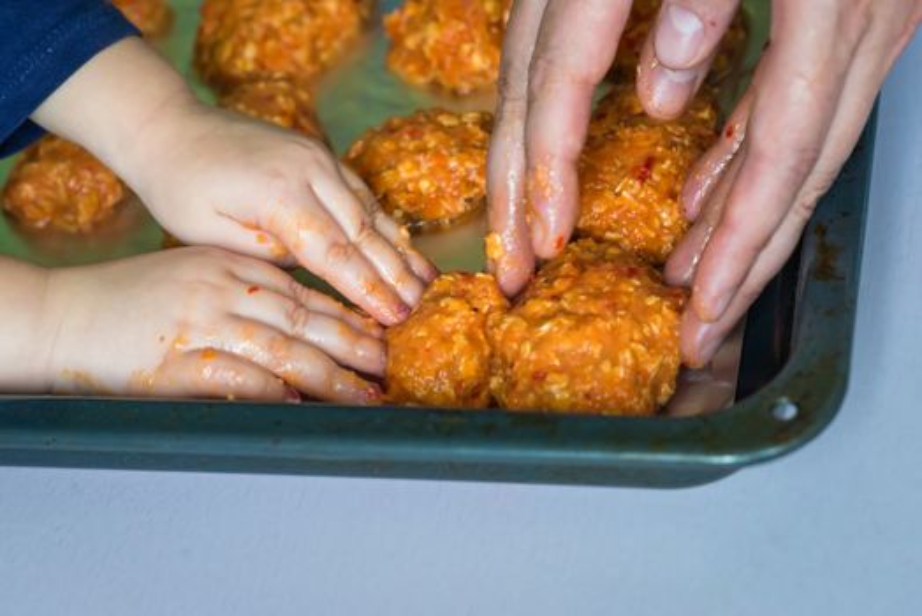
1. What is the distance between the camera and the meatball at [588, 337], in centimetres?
It's roughly 60.8 cm from the lens.
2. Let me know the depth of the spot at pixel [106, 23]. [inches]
Approximately 27.4 in.
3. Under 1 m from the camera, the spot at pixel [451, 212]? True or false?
true
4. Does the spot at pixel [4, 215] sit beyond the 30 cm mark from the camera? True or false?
true
